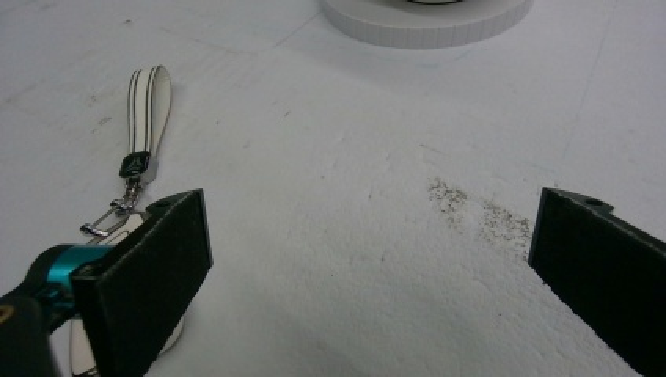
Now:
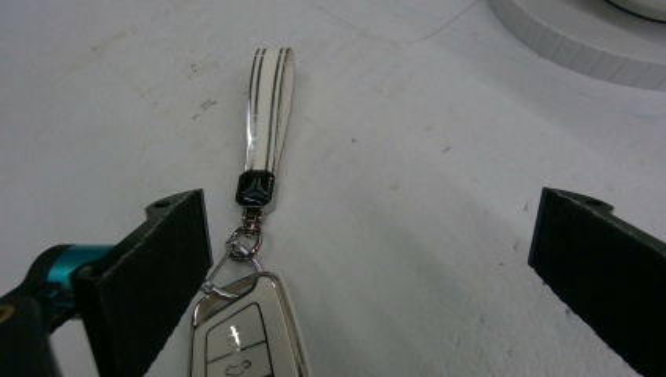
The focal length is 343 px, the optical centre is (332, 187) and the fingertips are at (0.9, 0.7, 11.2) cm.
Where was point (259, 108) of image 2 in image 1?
[136, 110]
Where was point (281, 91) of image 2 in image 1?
[153, 96]
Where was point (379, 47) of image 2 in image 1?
[241, 58]
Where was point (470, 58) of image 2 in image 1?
[309, 52]
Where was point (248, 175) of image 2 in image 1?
[130, 156]
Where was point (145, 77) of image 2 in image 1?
[52, 112]
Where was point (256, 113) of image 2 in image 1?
[134, 114]
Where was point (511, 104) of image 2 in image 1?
[337, 75]
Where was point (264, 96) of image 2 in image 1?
[140, 101]
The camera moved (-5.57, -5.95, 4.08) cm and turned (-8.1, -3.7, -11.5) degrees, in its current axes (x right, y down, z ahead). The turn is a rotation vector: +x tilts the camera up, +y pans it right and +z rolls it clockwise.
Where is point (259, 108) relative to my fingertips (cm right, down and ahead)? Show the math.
Match in image 1: (136, 110)
Lens distortion: small
Corrected for the turn = (136, 110) rotated by (8.1, 3.7, 11.5) degrees = (180, 24)
Disparity in y = 24 − 108 = -84 px
Pixels from centre = 24 − 187 = -163 px
Depth = (focal length × move down − pixels from centre × move ahead) ÷ disparity = (343 × (-5.95) − (-163) × 4.08) ÷ (-84) = (-2040.85 − (-665.04)) ÷ (-84) = -1375.81 ÷ (-84) = 16.4 cm
Right of the camera = (x − centre x) × depth ÷ focal length = (259 − 332) × 16.4 ÷ 343 = -3.5 cm
Down from the camera = (y − centre y) × depth ÷ focal length = (108 − 187) × 16.4 ÷ 343 = -3.8 cm
Offset = (right, down, depth) − fingertips = (-3.5, -3.8, 16.4) − (0.9, 0.7, 11.2) = (-4.4, -4.5, 5.2) cm
If I closed now, would that point be between the fingertips? no
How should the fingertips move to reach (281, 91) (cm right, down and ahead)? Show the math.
Match in image 1: (153, 96)
Lens distortion: small
Corrected for the turn = (153, 96) rotated by (8.1, 3.7, 11.5) degrees = (198, 12)
Disparity in x = 198 − 281 = -83 px
Pixels from centre = 198 − 332 = -134 px
Depth = (focal length × move right − pixels from centre × move ahead) ÷ disparity = (343 × (-5.57) − (-134) × 4.08) ÷ (-83) = (-1910.51 − (-546.72)) ÷ (-83) = -1363.79 ÷ (-83) = 16.4 cm
Right of the camera = (x − centre x) × depth ÷ focal length = (281 − 332) × 16.4 ÷ 343 = -2.4 cm
Down from the camera = (y − centre y) × depth ÷ focal length = (91 − 187) × 16.4 ÷ 343 = -4.6 cm
Offset = (right, down, depth) − fingertips = (-2.4, -4.6, 16.4) − (0.9, 0.7, 11.2) = (-3.3, -5.3, 5.2) cm
If I closed now, would that point be between the fingertips? no
